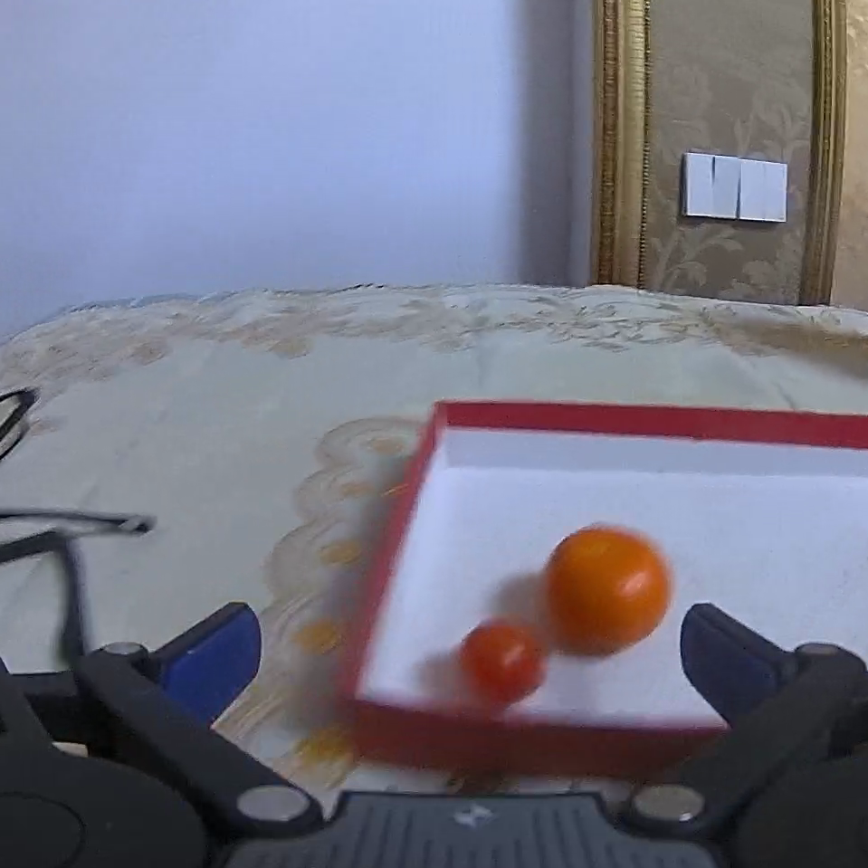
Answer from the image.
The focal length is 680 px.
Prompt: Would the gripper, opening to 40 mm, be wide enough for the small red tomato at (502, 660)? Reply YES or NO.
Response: YES

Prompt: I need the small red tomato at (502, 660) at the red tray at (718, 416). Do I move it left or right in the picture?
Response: right

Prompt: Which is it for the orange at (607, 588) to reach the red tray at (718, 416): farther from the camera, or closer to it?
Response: farther

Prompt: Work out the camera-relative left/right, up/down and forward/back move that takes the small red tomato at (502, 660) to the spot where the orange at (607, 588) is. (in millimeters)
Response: 34 mm to the right; 18 mm up; 17 mm forward

